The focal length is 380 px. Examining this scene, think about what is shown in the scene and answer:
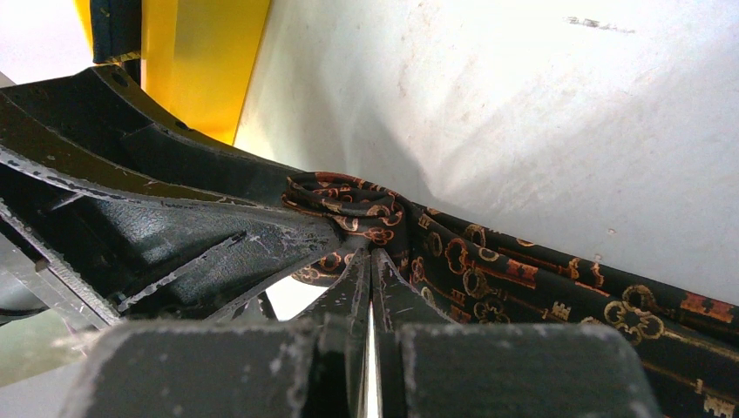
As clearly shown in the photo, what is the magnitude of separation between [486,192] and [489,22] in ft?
0.170

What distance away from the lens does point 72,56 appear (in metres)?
0.485

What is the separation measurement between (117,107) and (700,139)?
7.77 inches

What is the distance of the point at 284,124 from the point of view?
8.49 inches

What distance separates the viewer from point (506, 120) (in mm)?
113

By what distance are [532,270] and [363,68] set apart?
0.340 feet

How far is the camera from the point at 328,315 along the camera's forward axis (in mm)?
81

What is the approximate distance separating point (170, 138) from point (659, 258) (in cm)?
17.9

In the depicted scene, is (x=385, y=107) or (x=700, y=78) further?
(x=385, y=107)

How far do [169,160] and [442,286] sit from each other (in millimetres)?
128

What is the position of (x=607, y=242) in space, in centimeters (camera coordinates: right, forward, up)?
(6.2, 9.8, -0.9)

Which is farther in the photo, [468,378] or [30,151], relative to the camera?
[30,151]

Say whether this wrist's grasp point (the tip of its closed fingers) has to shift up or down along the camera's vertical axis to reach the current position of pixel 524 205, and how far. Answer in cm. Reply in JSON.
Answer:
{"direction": "up", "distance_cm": 1.9}

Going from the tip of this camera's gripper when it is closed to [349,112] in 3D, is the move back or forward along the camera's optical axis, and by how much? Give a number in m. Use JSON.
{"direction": "forward", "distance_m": 0.020}

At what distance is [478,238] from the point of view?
0.124 m

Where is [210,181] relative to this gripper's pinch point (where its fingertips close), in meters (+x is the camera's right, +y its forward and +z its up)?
(-0.072, 0.017, 0.030)

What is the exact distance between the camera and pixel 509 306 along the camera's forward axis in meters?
0.112

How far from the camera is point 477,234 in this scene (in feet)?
0.407

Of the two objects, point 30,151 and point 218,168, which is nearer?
point 30,151

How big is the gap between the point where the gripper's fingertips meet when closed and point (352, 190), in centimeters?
2.7

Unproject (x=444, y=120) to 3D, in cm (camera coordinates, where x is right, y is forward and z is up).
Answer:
(2.5, 13.1, 3.1)

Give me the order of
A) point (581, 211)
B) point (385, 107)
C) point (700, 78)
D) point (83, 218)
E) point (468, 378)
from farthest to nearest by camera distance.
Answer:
point (385, 107)
point (83, 218)
point (581, 211)
point (700, 78)
point (468, 378)

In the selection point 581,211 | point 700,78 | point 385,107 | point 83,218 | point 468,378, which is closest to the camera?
point 468,378

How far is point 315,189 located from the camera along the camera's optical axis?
0.160 metres

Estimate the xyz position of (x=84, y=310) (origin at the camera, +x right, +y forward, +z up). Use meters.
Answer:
(-0.099, 0.127, -0.035)

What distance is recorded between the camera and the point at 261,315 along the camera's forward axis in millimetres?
299

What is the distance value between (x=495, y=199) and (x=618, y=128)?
4.0 centimetres
